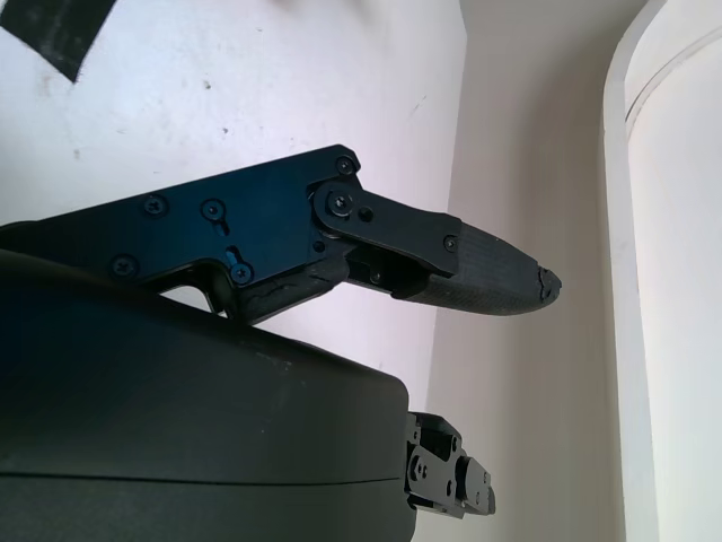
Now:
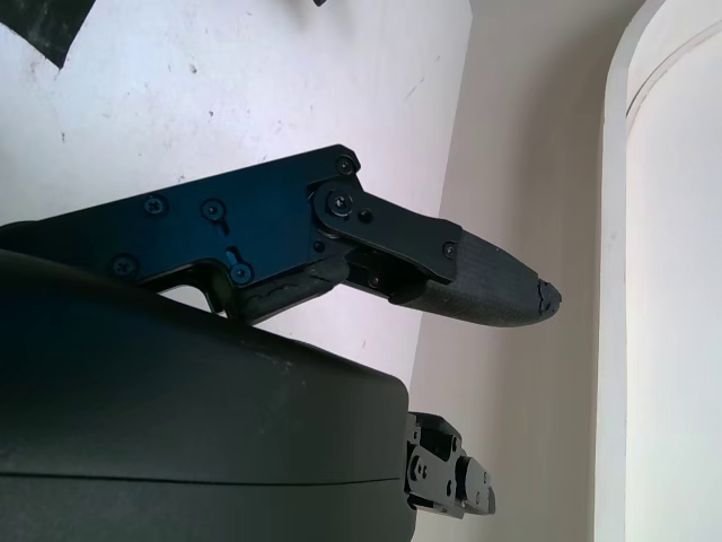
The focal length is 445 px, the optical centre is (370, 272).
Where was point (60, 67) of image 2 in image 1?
[73, 81]
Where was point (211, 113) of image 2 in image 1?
[225, 130]
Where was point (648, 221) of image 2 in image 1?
[657, 228]
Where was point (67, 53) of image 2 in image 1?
[80, 67]
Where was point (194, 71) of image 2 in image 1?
[208, 87]
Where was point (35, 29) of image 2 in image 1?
[48, 43]
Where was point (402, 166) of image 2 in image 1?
[410, 182]
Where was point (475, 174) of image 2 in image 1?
[480, 189]
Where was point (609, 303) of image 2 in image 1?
[628, 312]
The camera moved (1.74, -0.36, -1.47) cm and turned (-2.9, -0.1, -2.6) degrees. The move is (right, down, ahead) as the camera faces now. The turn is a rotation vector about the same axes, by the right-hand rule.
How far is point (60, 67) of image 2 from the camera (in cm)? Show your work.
In image 1: (73, 81)
Lens distortion: small
With the camera's turn undone = (73, 81) rotated by (2.9, 0.1, 2.6) degrees = (77, 40)
Shift in y = 40 − 67 = -27 px
Pixels from centre = 40 − 272 = -232 px
Depth = (focal length × move down − pixels from centre × move ahead) ÷ shift = (445 × (-0.36) − (-232) × (-1.47)) ÷ (-27) = (-160.2 − 341.04) ÷ (-27) = -501.24 ÷ (-27) = 18.6 cm
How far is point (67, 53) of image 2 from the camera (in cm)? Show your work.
In image 1: (80, 67)
Lens distortion: small
With the camera's turn undone = (80, 67) rotated by (2.9, 0.1, 2.6) degrees = (84, 26)
Shift in y = 26 − 53 = -27 px
Pixels from centre = 26 − 272 = -246 px
Depth = (focal length × move down − pixels from centre × move ahead) ÷ shift = (445 × (-0.36) − (-246) × (-1.47)) ÷ (-27) = (-160.2 − 361.62) ÷ (-27) = -521.82 ÷ (-27) = 19.3 cm
